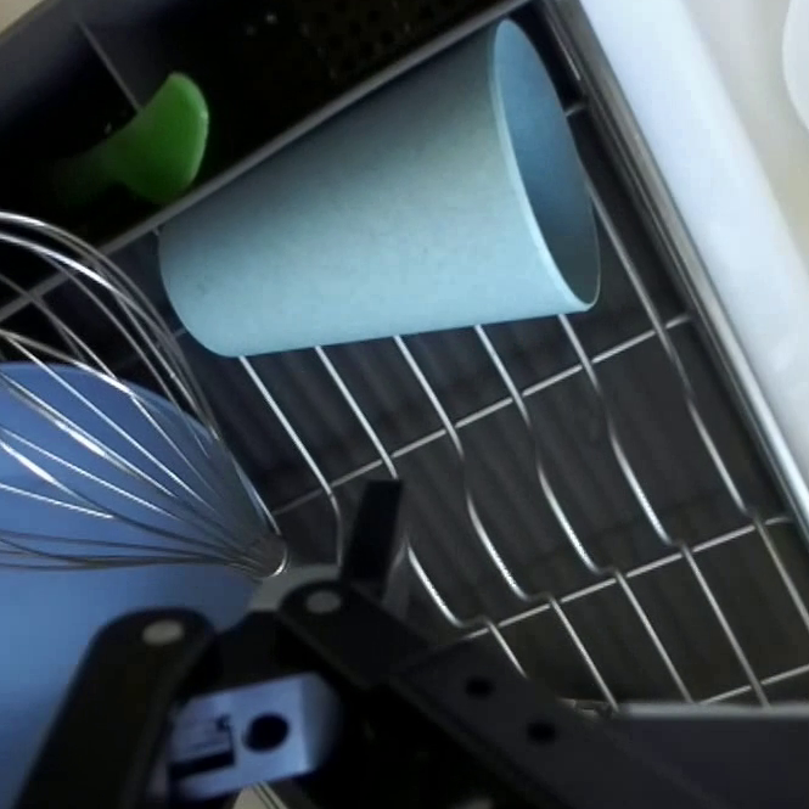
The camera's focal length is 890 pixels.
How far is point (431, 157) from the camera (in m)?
0.239
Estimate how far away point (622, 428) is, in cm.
35.5
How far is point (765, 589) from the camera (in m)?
0.368
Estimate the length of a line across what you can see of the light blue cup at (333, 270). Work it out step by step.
Actual size ≈ 13.9 cm
Edge pixels: (196, 339), (573, 150)
Apparent size = √((573 − 196)² + (339 − 150)²) = 422 px
